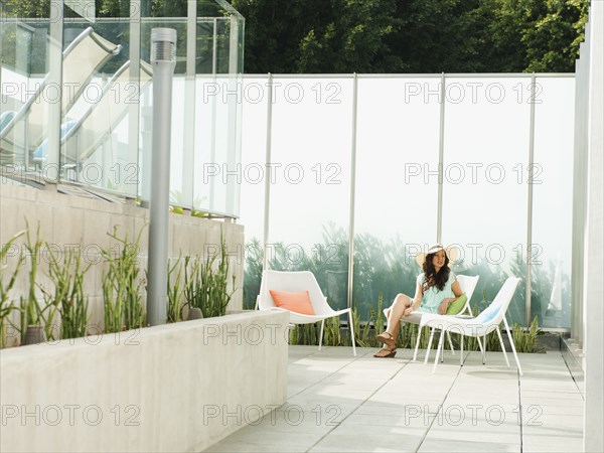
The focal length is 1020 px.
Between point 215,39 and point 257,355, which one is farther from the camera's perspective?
point 215,39

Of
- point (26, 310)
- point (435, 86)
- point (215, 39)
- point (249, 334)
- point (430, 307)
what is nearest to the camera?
point (26, 310)

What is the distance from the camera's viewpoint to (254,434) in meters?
4.79

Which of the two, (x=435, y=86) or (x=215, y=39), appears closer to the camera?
(x=215, y=39)

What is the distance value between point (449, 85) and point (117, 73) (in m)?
6.17

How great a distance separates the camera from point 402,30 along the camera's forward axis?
19422 millimetres

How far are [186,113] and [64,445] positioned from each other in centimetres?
295

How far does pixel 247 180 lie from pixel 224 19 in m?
4.26

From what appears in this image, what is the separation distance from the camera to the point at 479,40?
1934 centimetres

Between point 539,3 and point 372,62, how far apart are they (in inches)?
130

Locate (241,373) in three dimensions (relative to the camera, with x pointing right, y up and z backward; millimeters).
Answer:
(-292, -708, -4914)

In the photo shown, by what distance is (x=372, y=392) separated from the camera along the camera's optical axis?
6484mm

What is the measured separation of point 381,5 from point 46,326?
1610 centimetres

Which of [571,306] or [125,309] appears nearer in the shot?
[125,309]

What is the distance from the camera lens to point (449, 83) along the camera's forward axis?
33.9 feet

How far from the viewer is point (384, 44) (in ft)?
61.0

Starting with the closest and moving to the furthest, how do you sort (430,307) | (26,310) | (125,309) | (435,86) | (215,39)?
1. (26,310)
2. (125,309)
3. (215,39)
4. (430,307)
5. (435,86)

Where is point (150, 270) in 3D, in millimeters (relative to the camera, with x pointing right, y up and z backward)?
(-675, -195, -4566)

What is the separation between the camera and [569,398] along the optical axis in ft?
21.1

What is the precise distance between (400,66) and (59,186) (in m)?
15.1

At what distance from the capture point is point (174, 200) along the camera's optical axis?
5629 millimetres

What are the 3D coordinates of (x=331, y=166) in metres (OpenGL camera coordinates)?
(0.30, 0.61, -10.46)

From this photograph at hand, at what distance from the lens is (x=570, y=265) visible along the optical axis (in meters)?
9.96
